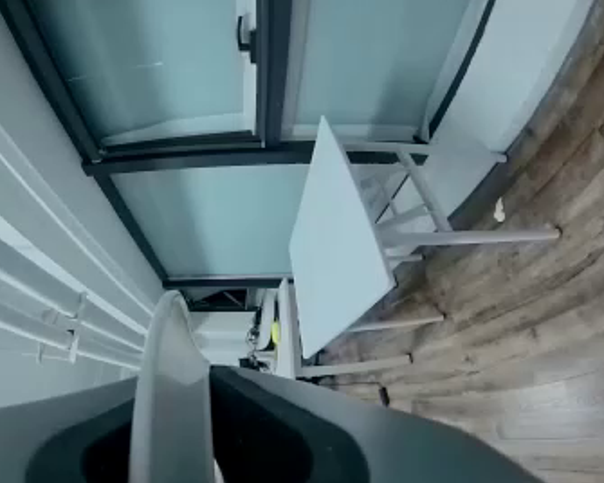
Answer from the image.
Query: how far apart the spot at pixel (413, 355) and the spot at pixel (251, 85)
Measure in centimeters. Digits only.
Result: 163.4
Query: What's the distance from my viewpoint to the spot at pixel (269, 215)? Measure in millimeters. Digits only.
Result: 1747
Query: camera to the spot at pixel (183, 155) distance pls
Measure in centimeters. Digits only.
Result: 107.7
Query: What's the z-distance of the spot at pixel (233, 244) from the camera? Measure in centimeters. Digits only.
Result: 201.2
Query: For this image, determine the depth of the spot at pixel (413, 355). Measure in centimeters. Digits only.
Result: 159.0
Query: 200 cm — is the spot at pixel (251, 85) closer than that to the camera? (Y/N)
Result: Y
